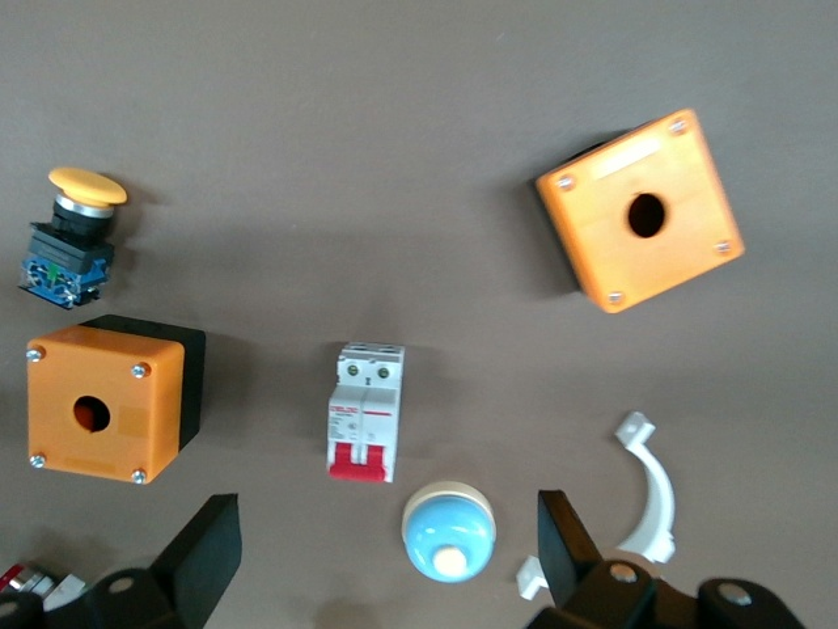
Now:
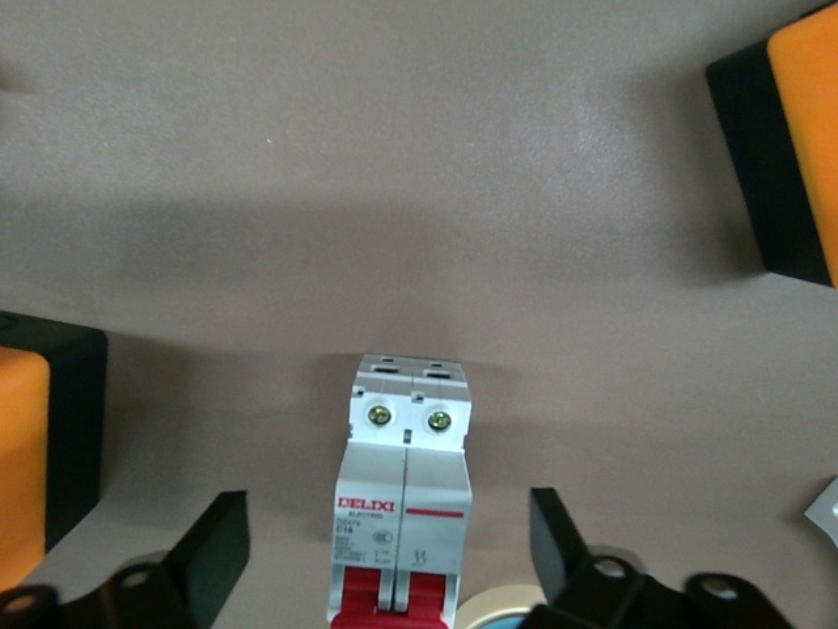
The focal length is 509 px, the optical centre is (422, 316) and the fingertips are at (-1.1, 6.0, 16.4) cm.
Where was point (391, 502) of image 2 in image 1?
[356, 408]
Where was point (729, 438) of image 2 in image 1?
[566, 388]
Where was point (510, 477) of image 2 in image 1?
[437, 413]
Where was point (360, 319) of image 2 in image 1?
[346, 321]
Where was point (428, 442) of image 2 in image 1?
[378, 384]
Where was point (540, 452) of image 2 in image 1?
[455, 398]
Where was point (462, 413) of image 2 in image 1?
[396, 369]
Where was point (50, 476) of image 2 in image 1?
[182, 409]
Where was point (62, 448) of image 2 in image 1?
[187, 394]
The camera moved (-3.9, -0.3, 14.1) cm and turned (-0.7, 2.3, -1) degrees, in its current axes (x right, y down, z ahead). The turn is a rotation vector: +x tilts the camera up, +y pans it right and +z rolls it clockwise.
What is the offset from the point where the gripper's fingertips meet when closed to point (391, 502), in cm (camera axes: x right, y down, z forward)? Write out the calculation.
In image 1: (356, 408)
Lens distortion: small
With the camera's turn undone = (356, 408) rotated by (0.7, -2.3, 1) degrees = (334, 401)
Shift in y = 401 − 502 = -101 px
Pixels from centre = 401 − 316 = 85 px
Depth = (focal length × move down − pixels from centre × move ahead) ÷ shift = (509 × (-0.3) − 85 × 14.1) ÷ (-101) = (-152.7 − 1198.5) ÷ (-101) = -1351.2 ÷ (-101) = 13.4 cm
Right of the camera = (x − centre x) × depth ÷ focal length = (391 − 422) × 13.4 ÷ 509 = -0.8 cm
Down from the camera = (y − centre y) × depth ÷ focal length = (502 − 316) × 13.4 ÷ 509 = 4.9 cm
Offset = (right, down, depth) − fingertips = (-0.8, 4.9, 13.4) − (-1.1, 6.0, 16.4) = (0.3, -1.1, -3.0) cm
Is that point where the fingertips would close? maybe
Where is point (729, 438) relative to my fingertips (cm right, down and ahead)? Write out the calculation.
In image 1: (566, 388)
Lens distortion: small
With the camera's turn undone = (566, 388) rotated by (0.7, -2.3, 1) degrees = (543, 383)
Shift in x = 543 − 729 = -186 px
Pixels from centre = 543 − 422 = 121 px
Depth = (focal length × move right − pixels from centre × move ahead) ÷ shift = (509 × (-3.9) − 121 × 14.1) ÷ (-186) = (-1985.1 − 1706.1) ÷ (-186) = -3691.2 ÷ (-186) = 19.8 cm
Right of the camera ≈ 12.1 cm
Down from the camera ≈ 4.8 cm
Offset = (right, down, depth) − fingertips = (12.1, 4.8, 19.8) − (-1.1, 6.0, 16.4) = (13.2, -1.2, 3.4) cm
Is that point where the fingertips would close? no
